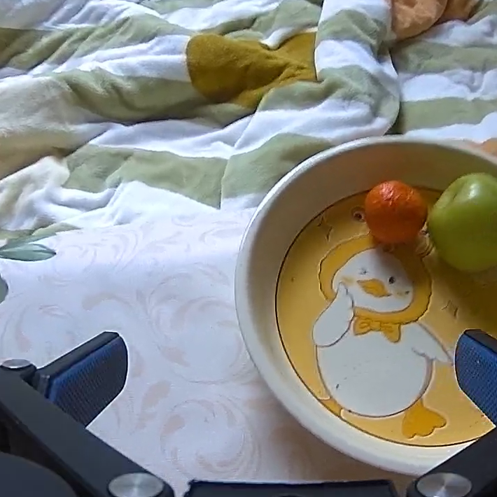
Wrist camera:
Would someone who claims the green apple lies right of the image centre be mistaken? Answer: no
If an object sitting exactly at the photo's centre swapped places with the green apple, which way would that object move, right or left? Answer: right
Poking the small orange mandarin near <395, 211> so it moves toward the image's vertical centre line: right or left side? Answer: right
